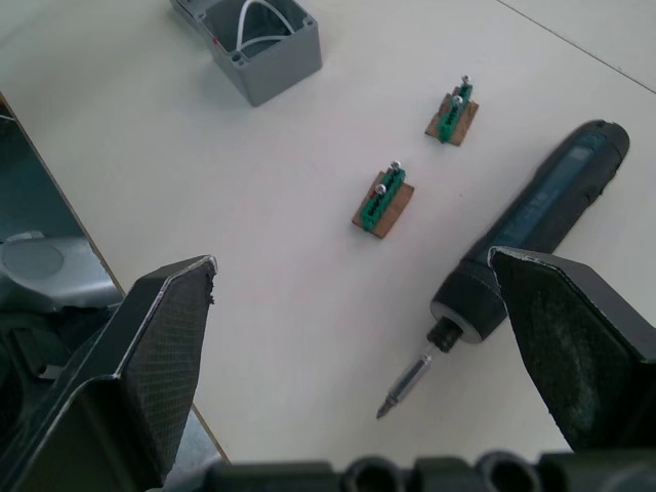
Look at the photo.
(1) From the camera's point of view, which is nearer: the point at <169, 437> or the point at <560, 148>?
a: the point at <560, 148>
b: the point at <169, 437>
Solution: b: the point at <169, 437>
(2) Estimate depth: the point at <440, 222>.
a: 26.7 cm
b: 115.0 cm
c: 70.7 cm
d: 43.5 cm
Solution: a: 26.7 cm
(3) In this image, is the point at <27, 26> over 20 cm away from the camera?
a: No
b: Yes
Solution: b: Yes
(4) If I'm looking through this camera, how far away is the point at <373, 39>?
a: 51.2 cm
b: 34.0 cm
c: 77.1 cm
Solution: b: 34.0 cm
(5) Which one is farther, camera-wise: the point at <235, 441> or the point at <24, 279>?
a: the point at <24, 279>
b: the point at <235, 441>
Solution: a: the point at <24, 279>
(6) Distance, the point at <373, 39> to the point at <560, 148>?
a: 12.8 cm
b: 18.1 cm
c: 9.0 cm
d: 6.4 cm
Solution: b: 18.1 cm
